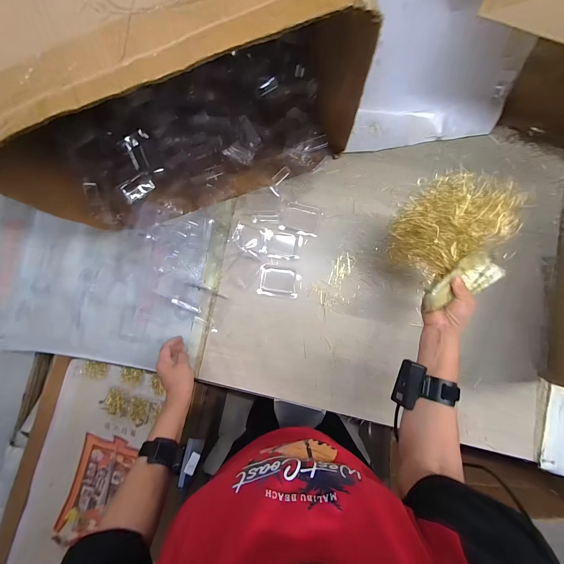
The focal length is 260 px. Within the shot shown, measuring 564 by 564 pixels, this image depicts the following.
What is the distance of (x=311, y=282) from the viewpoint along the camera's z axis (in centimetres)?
59.7

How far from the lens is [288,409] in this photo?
65.3 centimetres

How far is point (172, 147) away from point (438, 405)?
658mm

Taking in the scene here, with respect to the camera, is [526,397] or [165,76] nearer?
[165,76]

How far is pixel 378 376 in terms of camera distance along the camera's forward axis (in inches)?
22.40

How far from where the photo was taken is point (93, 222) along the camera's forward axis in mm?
553

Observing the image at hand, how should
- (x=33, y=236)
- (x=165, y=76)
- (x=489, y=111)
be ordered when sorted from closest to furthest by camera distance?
(x=165, y=76)
(x=489, y=111)
(x=33, y=236)

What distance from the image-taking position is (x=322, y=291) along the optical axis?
596 millimetres

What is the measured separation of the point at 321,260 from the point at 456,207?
285mm

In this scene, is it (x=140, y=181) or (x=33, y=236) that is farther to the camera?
(x=33, y=236)

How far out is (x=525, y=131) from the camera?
597 mm

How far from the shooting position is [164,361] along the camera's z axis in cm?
49.6

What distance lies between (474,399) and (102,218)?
897 millimetres

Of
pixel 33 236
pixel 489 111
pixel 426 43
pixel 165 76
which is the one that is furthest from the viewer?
pixel 33 236

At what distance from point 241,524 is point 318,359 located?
36.9 centimetres

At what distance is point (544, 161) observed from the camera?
586 mm

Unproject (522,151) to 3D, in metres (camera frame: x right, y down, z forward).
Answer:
(0.547, -0.297, 0.593)

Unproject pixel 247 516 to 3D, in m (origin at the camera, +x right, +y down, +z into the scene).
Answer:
(-0.033, 0.223, 0.248)

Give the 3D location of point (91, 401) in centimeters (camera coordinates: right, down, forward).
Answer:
(-50.4, 31.5, 68.9)

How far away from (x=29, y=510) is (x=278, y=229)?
3.071ft

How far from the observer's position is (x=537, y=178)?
1.928 feet

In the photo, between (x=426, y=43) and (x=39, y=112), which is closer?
(x=39, y=112)

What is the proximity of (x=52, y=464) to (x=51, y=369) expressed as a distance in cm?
24.9
